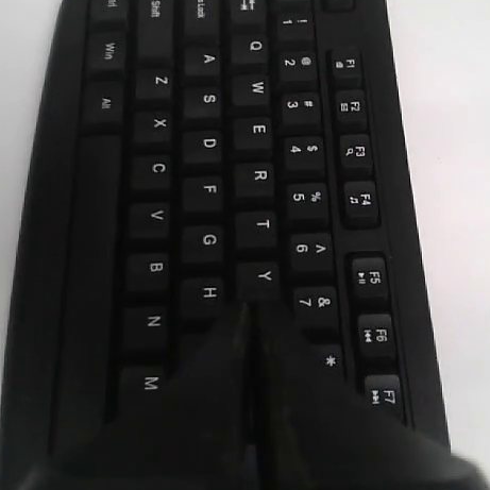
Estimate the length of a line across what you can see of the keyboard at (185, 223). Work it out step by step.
Physical size: about 14.4 cm
Opposite edges: (19, 243), (411, 197)
Size in pixels = sqrt((411 - 19)^2 + (243 - 197)^2) = 395 px
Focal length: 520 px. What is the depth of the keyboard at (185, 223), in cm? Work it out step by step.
Distance from the camera = focal length * physical size / size in pixels = 520 * 14.4 / 395 = 19.0 cm
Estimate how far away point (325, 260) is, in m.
0.18
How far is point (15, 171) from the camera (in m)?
0.22
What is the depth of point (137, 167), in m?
0.19
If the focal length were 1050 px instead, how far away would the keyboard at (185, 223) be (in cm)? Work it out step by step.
Distance from the camera = focal length * physical size / size in pixels = 1050 * 14.4 / 395 = 38.3 cm
